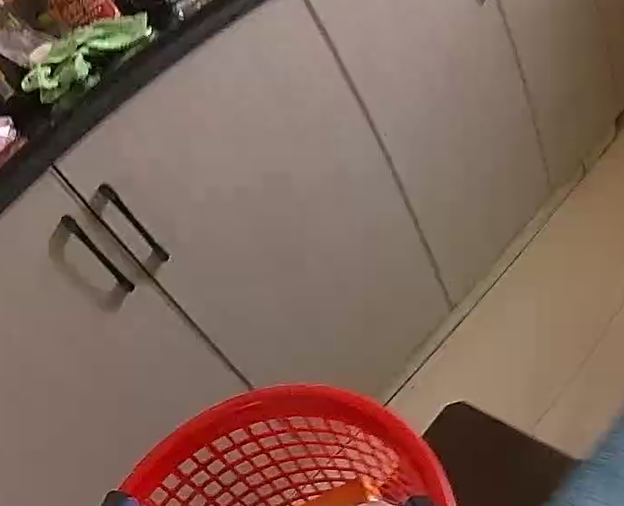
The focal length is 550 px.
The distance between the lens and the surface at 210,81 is 25 inches.
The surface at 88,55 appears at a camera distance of 25 inches.
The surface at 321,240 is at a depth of 32 inches.
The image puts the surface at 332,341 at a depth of 35 inches.
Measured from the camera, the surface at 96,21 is 27 inches away.
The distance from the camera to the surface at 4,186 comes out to 21 inches.
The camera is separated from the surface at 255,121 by 28 inches.
